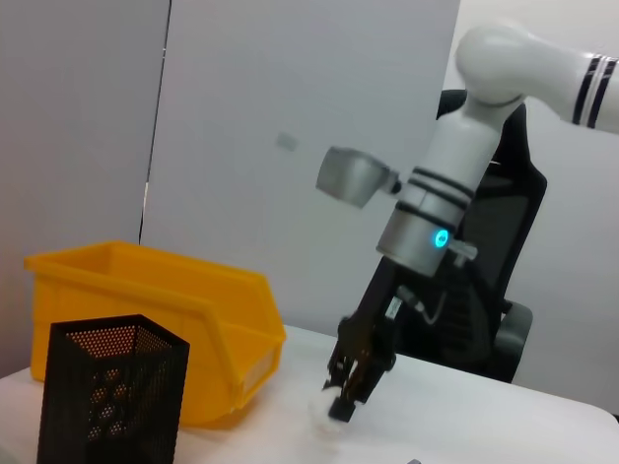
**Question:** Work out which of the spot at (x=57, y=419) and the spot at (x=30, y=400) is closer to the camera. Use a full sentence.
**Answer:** Of the spot at (x=30, y=400) and the spot at (x=57, y=419), the one nearer the lens is the spot at (x=57, y=419).

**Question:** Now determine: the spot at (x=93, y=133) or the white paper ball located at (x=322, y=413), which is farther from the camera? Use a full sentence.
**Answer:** Between the spot at (x=93, y=133) and the white paper ball located at (x=322, y=413), the one lying at greater depth is the spot at (x=93, y=133).

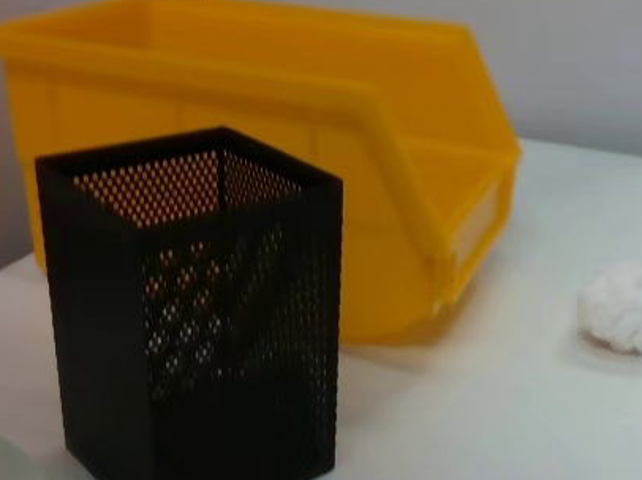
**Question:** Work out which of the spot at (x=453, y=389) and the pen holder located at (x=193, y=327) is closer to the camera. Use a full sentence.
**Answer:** Of the pen holder located at (x=193, y=327) and the spot at (x=453, y=389), the one nearer the lens is the pen holder located at (x=193, y=327).

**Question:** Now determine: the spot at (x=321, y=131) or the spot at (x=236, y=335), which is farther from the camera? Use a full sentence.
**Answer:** Between the spot at (x=321, y=131) and the spot at (x=236, y=335), the one lying at greater depth is the spot at (x=321, y=131).

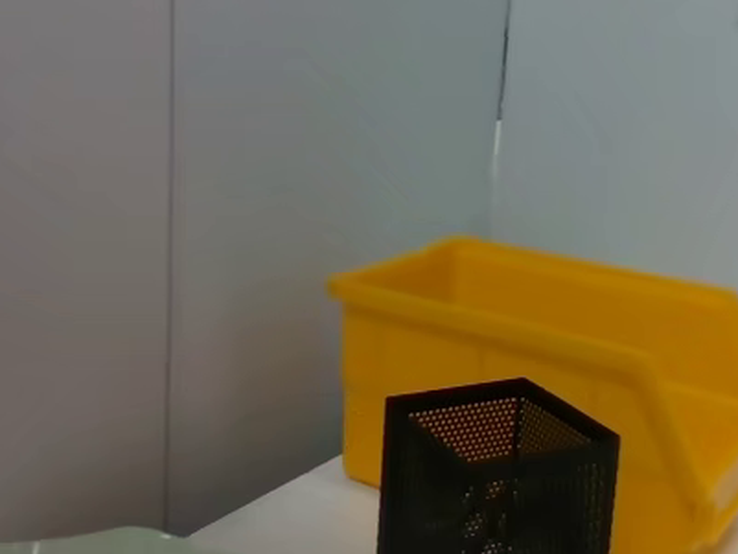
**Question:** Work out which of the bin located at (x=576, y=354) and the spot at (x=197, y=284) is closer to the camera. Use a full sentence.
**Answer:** Of the spot at (x=197, y=284) and the bin located at (x=576, y=354), the one nearer the lens is the bin located at (x=576, y=354).

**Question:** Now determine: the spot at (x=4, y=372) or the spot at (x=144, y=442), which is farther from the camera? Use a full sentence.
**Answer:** Between the spot at (x=4, y=372) and the spot at (x=144, y=442), the one lying at greater depth is the spot at (x=144, y=442).

